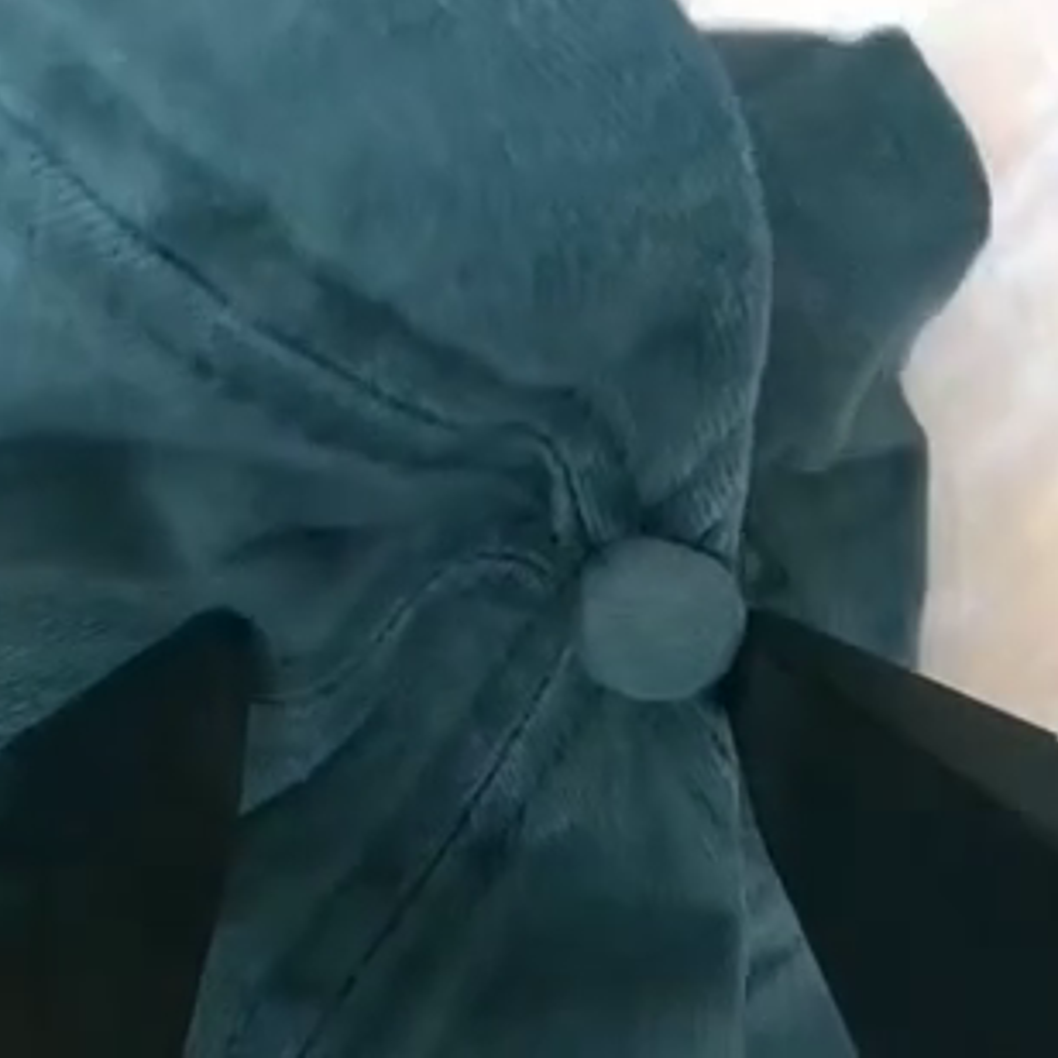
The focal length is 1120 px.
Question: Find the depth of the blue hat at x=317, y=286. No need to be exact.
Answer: 0.10 metres

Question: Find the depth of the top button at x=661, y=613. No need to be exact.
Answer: 0.10 metres

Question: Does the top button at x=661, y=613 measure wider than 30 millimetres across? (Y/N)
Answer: N

